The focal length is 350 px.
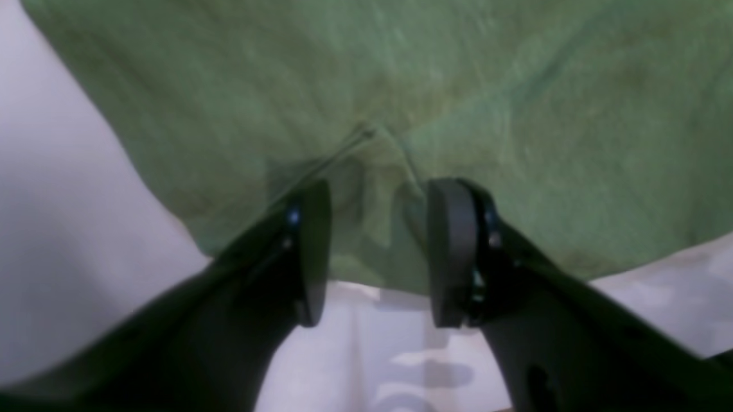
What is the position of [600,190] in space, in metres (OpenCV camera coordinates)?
(0.094, -0.006, 0.135)

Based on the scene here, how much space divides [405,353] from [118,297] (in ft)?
0.477

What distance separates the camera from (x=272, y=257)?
83 mm

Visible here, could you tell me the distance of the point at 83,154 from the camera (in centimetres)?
15.1

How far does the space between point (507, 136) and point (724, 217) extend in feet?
0.315

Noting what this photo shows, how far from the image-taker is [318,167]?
0.137m

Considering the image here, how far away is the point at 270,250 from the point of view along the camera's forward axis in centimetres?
8.3

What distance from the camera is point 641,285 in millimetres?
145

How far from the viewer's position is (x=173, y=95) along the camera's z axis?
0.137m

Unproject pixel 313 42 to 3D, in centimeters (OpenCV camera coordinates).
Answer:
(-1.9, -5.9, 12.9)

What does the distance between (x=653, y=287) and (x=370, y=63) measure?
15.3 centimetres

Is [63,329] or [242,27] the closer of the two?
[242,27]

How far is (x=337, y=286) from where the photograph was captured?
16.2 cm

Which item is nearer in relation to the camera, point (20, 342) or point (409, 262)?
point (409, 262)

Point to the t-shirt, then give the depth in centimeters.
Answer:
(417, 66), 12.7 centimeters

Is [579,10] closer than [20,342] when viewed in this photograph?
Yes

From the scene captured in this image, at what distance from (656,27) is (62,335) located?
0.305 m

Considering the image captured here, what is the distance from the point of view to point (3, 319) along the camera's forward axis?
0.631 ft
